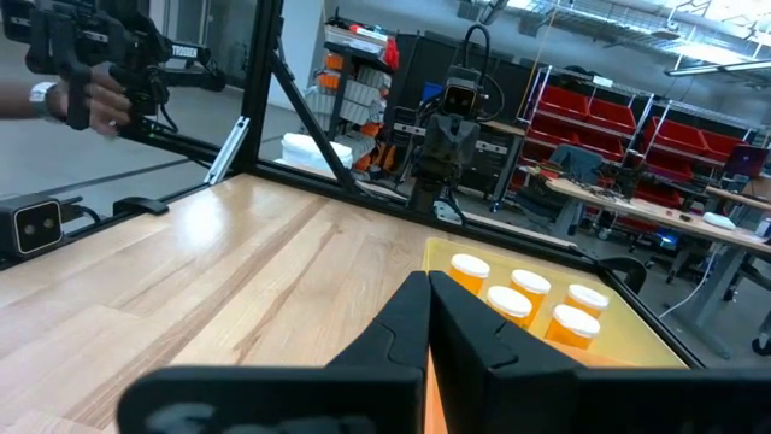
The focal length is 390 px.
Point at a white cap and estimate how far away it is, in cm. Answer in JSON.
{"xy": [510, 301], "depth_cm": 39.2}
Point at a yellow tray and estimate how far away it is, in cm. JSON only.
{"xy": [628, 342], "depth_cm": 44.2}
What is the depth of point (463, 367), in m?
0.071
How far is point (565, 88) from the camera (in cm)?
379.6
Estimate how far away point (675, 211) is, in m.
2.584
